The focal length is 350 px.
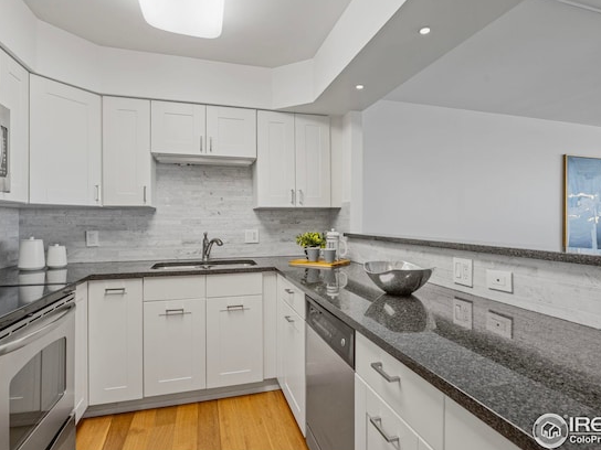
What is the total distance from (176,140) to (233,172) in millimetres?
564

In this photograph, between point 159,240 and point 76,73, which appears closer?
point 76,73

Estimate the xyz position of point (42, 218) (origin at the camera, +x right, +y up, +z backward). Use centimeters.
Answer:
(-189, 5, -264)

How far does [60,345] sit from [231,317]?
95 cm

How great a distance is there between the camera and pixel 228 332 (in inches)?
94.1

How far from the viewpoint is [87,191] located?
8.01ft

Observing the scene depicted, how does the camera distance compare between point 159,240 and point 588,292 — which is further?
point 159,240

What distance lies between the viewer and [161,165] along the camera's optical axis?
2.87 m

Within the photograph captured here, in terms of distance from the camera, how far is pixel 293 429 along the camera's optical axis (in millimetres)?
2049

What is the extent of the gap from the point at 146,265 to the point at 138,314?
1.51ft

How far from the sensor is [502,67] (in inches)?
104

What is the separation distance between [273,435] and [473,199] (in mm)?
3013

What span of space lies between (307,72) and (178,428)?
101 inches

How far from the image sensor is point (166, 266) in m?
2.73

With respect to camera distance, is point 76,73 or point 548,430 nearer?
point 548,430

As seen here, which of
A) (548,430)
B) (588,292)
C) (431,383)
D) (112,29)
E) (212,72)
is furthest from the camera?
(212,72)

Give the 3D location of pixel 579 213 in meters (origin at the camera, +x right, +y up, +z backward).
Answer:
(3.42, 0.14, -4.09)

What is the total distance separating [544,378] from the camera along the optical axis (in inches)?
27.4

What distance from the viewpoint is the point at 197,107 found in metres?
2.66

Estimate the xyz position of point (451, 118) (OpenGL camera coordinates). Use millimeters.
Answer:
(1616, 1141, -3626)

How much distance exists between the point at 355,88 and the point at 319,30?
17.0 inches

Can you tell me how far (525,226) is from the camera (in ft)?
12.7

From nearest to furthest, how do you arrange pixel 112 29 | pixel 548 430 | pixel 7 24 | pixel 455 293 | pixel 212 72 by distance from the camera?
pixel 548 430, pixel 455 293, pixel 7 24, pixel 112 29, pixel 212 72
